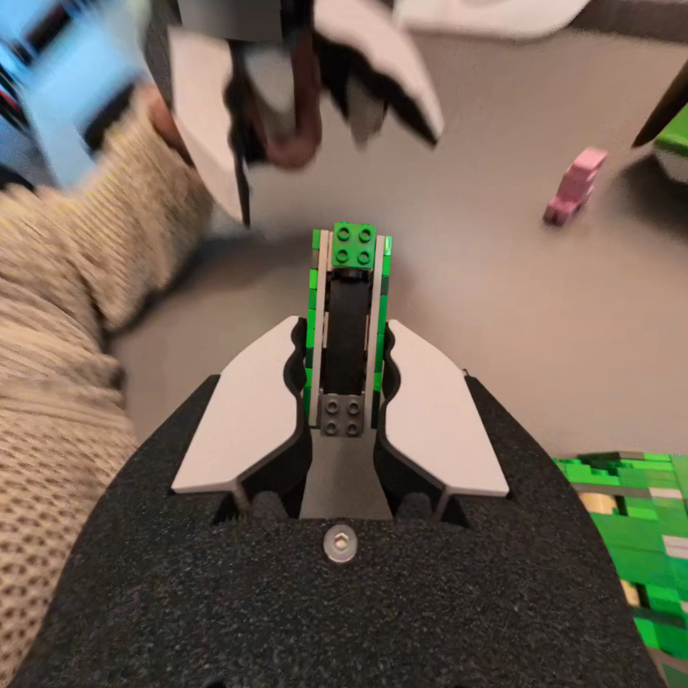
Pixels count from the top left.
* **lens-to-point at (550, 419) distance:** 6.8 inches
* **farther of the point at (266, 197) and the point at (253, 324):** The point at (266, 197)
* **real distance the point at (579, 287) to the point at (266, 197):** 12.5 inches
